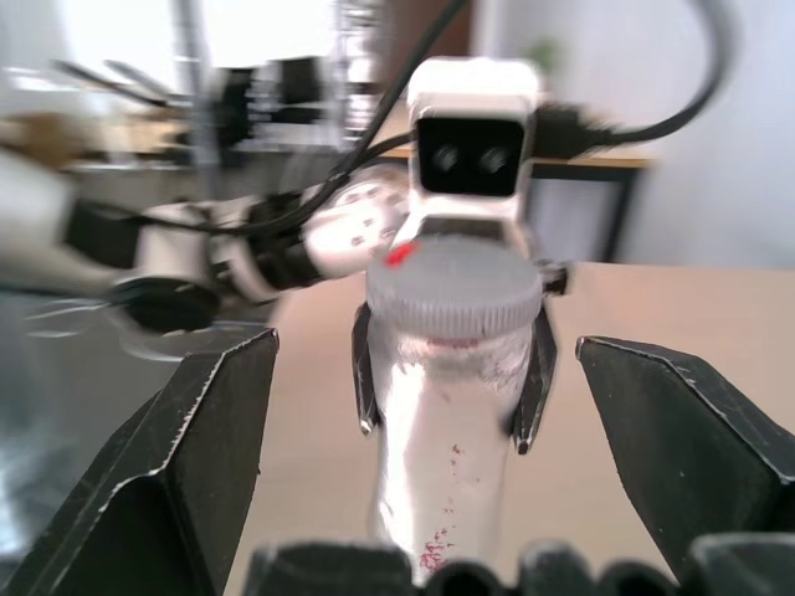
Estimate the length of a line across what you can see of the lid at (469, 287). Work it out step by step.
True size ≈ 4.2 cm
Edge pixels: (367, 287), (542, 287)
Size in the image = 542 - 367 = 175 px
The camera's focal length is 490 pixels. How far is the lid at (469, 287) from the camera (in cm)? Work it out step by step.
Distance = focal length · true size / size in the image = 490 · 4.2 / 175 = 11.8 cm
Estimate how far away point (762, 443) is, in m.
0.06
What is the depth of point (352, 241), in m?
0.29
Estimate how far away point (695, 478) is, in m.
0.07
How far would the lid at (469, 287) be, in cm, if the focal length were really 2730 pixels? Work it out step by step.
Distance = focal length · true size / size in the image = 2730 · 4.2 / 175 = 65.5 cm
